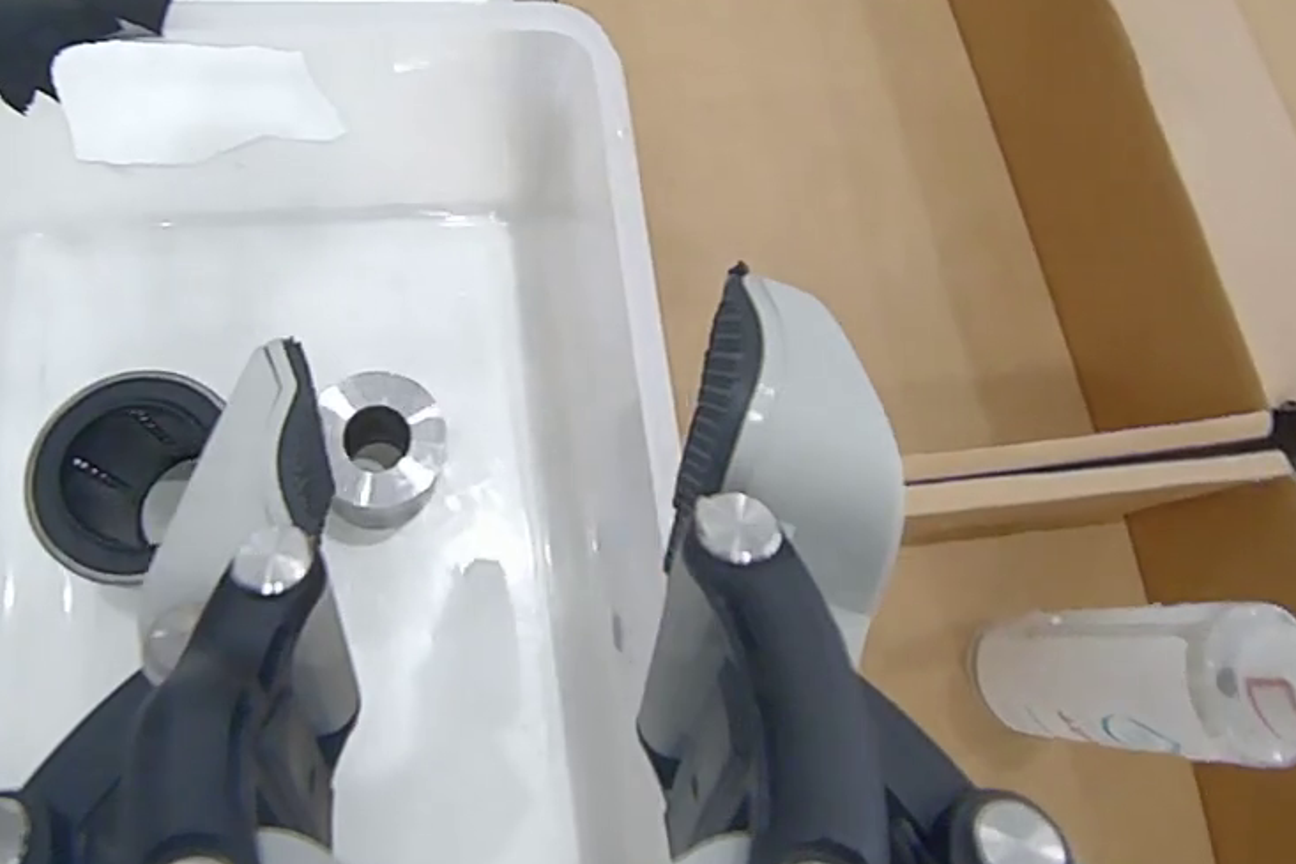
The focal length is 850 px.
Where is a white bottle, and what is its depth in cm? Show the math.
Pixel: (1252, 686)
Opposite edges: (1229, 603), (1229, 760)
Span in pixels = 760 − 603 = 157 px
Physical span ≈ 3.8 cm
Depth = focal length × physical span ÷ span in pixels = 850 × 3.8 ÷ 157 = 20.6 cm
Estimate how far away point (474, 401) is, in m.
0.291
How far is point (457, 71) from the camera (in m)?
0.241
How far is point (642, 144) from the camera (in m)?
0.332
